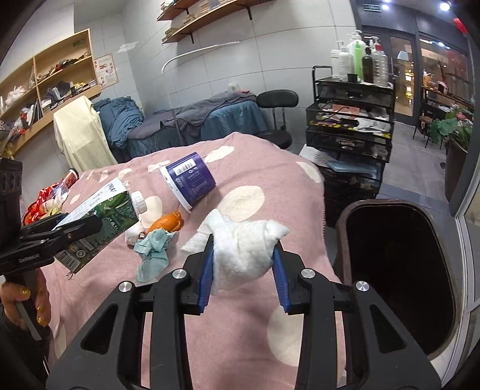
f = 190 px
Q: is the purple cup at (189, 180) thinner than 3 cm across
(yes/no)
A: no
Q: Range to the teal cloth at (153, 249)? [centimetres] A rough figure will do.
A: roughly 23 cm
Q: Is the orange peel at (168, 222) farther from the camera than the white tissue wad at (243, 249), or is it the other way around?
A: the orange peel
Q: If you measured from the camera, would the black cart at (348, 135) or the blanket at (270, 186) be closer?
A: the blanket
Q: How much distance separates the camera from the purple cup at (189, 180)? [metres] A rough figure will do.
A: roughly 0.25 m
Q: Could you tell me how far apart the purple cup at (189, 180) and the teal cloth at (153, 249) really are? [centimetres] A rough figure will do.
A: roughly 11 cm
